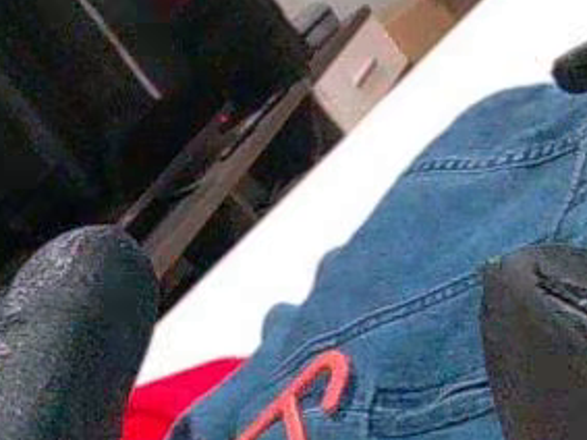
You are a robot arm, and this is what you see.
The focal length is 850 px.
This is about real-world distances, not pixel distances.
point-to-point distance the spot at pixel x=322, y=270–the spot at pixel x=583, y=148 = 14.7 centimetres
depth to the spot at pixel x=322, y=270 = 44.8 centimetres
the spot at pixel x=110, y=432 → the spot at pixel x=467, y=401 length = 22.5 centimetres
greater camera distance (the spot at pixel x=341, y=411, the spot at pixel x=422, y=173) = the spot at pixel x=422, y=173
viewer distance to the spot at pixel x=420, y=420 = 31.0 centimetres
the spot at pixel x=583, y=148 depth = 36.7 centimetres
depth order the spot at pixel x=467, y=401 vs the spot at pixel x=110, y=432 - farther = the spot at pixel x=467, y=401
